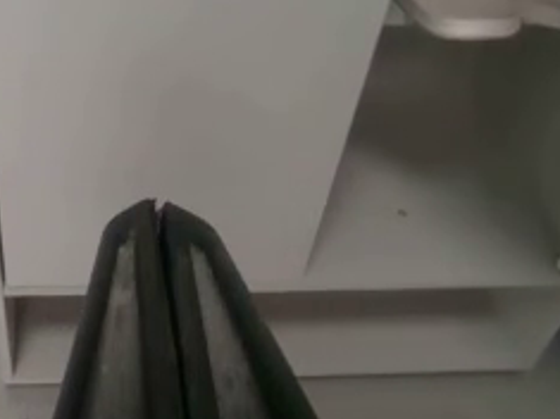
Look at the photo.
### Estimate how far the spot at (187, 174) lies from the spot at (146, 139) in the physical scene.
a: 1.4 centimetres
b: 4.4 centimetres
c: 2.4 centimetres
b: 4.4 centimetres

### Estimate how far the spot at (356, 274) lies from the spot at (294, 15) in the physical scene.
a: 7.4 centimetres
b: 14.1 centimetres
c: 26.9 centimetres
c: 26.9 centimetres

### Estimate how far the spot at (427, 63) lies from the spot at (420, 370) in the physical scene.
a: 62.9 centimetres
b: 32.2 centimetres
b: 32.2 centimetres

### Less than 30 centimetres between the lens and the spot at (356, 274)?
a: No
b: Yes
a: No

